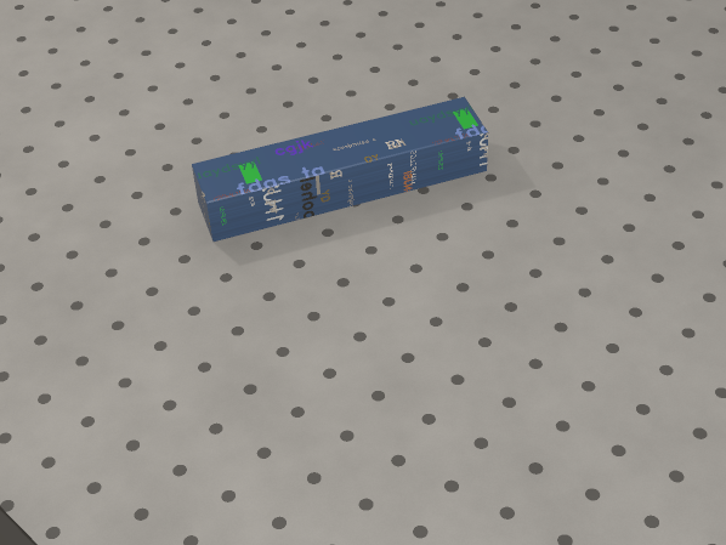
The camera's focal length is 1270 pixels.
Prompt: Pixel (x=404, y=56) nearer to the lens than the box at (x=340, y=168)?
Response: No.

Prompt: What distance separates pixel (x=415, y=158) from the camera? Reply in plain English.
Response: Somewhere near 0.832 meters.

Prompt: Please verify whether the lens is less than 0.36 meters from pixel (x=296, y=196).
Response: No.

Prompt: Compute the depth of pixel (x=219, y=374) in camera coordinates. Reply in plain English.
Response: Roughly 0.744 meters.

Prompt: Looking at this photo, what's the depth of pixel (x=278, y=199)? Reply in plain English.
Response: Maybe 0.817 meters.

